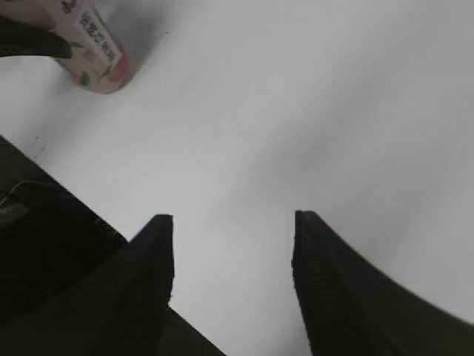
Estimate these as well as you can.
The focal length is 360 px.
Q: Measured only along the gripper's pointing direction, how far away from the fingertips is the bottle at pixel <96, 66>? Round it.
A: 26 centimeters
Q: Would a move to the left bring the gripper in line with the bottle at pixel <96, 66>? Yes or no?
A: Yes
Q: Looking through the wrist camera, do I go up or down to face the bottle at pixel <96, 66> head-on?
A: Up
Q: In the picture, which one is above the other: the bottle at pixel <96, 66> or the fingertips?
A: The bottle at pixel <96, 66>
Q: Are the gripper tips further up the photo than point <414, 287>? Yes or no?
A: Yes
